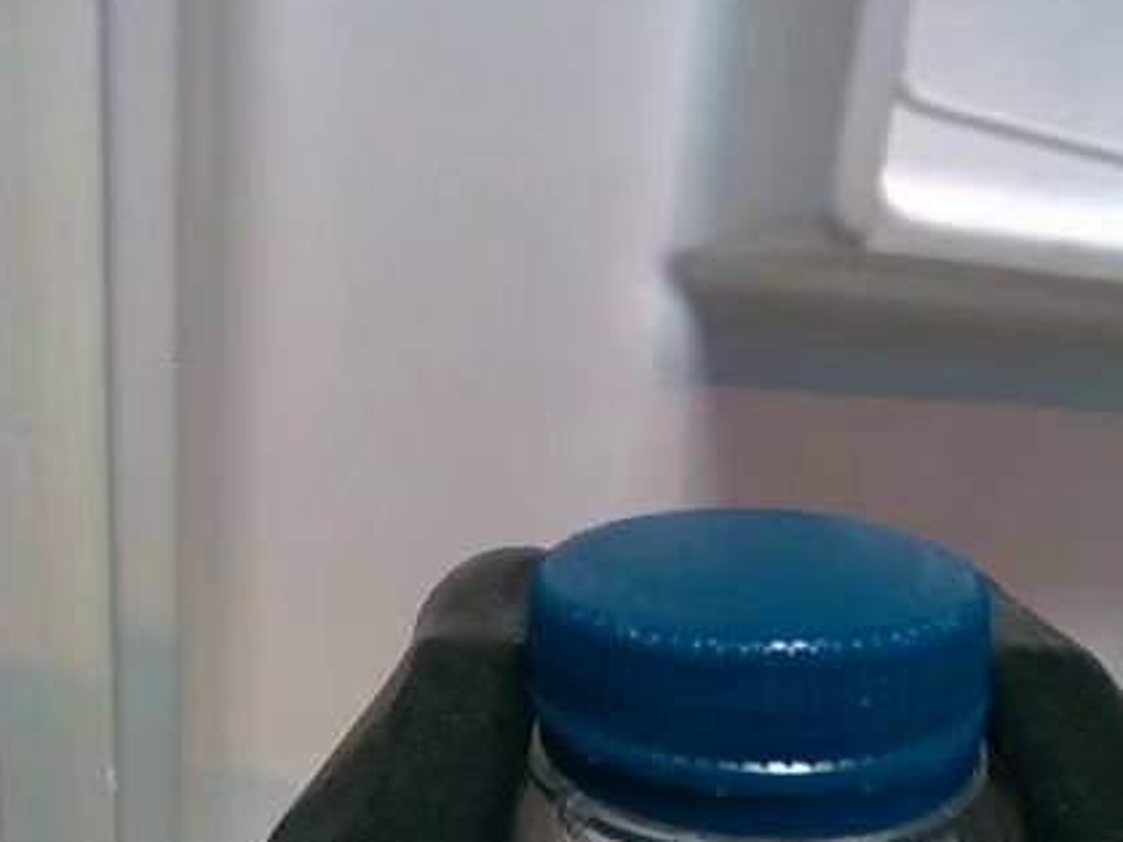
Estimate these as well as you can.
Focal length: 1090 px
The real-world width of the blue cap seen at column 752, row 672 is close to 1 inch.
